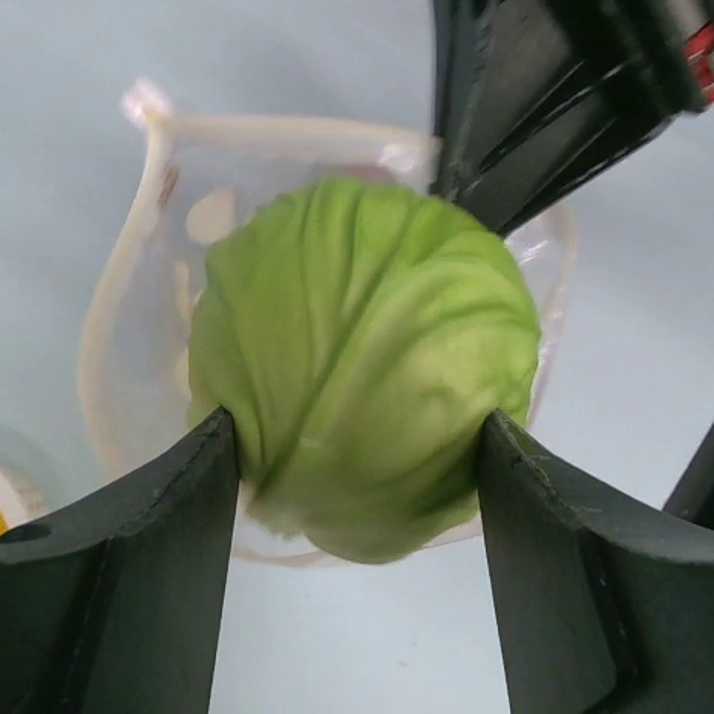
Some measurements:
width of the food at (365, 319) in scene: 0.080 m
